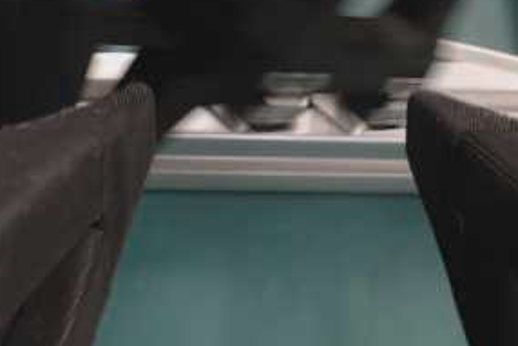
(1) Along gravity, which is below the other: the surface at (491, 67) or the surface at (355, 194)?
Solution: surface at (355, 194)
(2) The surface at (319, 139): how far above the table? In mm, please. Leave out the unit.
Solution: 27
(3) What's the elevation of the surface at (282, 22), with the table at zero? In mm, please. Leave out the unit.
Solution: 145
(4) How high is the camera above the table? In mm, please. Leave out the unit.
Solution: 300
